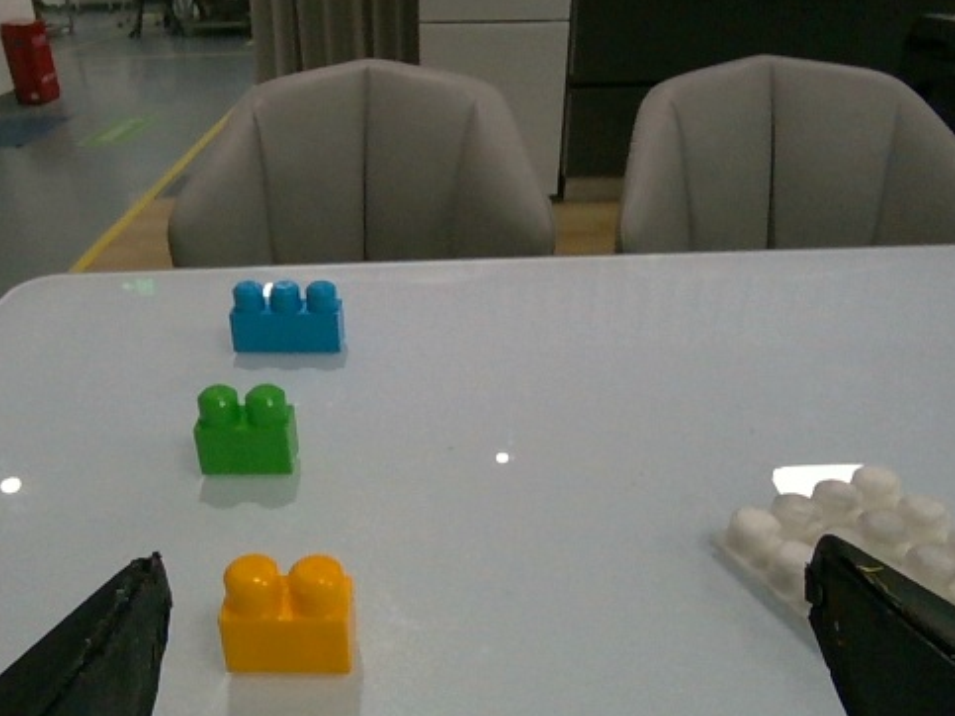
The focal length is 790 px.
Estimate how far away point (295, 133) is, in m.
1.031
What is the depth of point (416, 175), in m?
1.019
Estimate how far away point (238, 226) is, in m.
1.020
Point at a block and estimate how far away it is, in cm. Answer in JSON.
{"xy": [283, 624], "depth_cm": 38.7}
